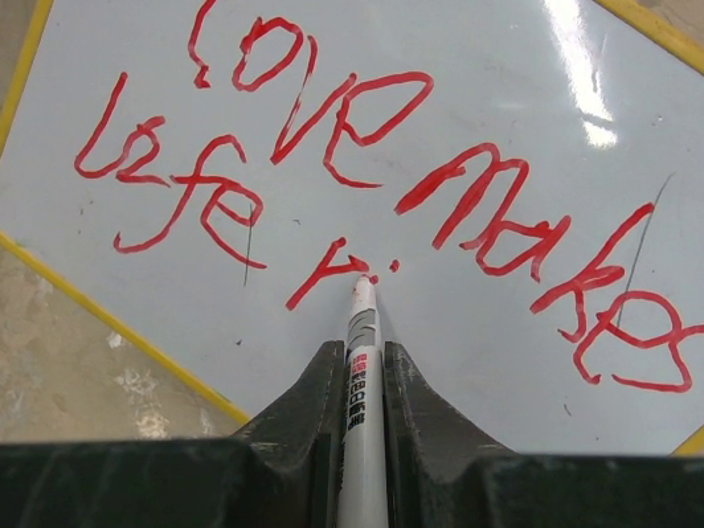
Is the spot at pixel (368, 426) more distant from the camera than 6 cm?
Yes.
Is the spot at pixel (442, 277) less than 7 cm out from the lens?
No.
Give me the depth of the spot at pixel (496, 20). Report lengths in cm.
16.1 cm from the camera.
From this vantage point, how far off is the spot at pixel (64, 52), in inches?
It's roughly 7.9 in from the lens.
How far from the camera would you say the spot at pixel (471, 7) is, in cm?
Approximately 16.2 cm.
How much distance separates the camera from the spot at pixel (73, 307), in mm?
The spot at pixel (73, 307) sits about 341 mm away.
